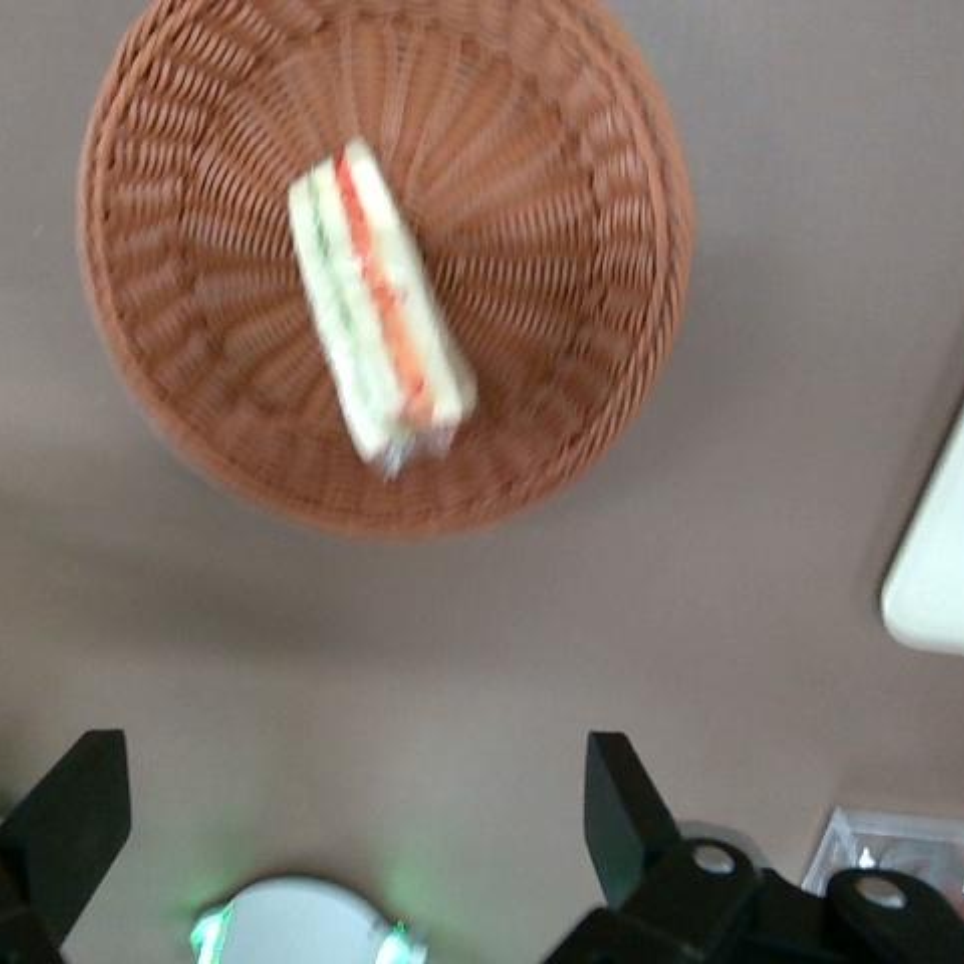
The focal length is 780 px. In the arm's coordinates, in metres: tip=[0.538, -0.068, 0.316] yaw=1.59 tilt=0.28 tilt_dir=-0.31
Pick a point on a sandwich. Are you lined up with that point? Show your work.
Sandwich: pixel (378, 302)
Going straight down, the gripper lands at: (431, 427)
Offset right in the picture ≈ -0.026 m
Offset up in the picture ≈ 0.047 m
Picture right, in the arm's axes = (cos(yaw), sin(yaw)) = (cos(1.59), sin(1.59)) = (-0.019, 1.000)
Picture up, in the arm's axes = (-sin(yaw), cos(yaw)) = (-1.000, -0.019)
Move = offset right × picture right + offset up × picture up = -0.026 × (-0.019, 1.000) + 0.047 × (-1.000, -0.019) = (-0.047, -0.027) m
Target = tip + move = (0.538, -0.068) + (-0.047, -0.027) = (0.491, -0.095) m
Distance to move = √((-0.047)² + (-0.027)²) = 0.054 m
Lined up (within 0.02 m)? 0.054 ≥ 0.02, so no
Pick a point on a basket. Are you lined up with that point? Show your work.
Basket: pixel (577, 384)
Going straight down, the gripper lands at: (431, 427)
Offset right in the picture ≈ 0.072 m
Offset up in the picture ≈ -0.009 m (measured in the arm's xy plane; from this camera angle, the point appears above the landing spot)
Picture right, in the arm's axes = (cos(yaw), sin(yaw)) = (cos(1.59), sin(1.59)) = (-0.019, 1.000)
Picture up, in the arm's axes = (-sin(yaw), cos(yaw)) = (-1.000, -0.019)
Move = offset right × picture right + offset up × picture up = 0.072 × (-0.019, 1.000) + (-0.009) × (-1.000, -0.019) = (0.008, 0.072) m
Target = tip + move = (0.538, -0.068) + (0.008, 0.072) = (0.546, 0.004) m
Distance to move = √(0.008² + 0.072²) = 0.072 m
Lined up (within 0.02 m)? 0.072 ≥ 0.02, so no
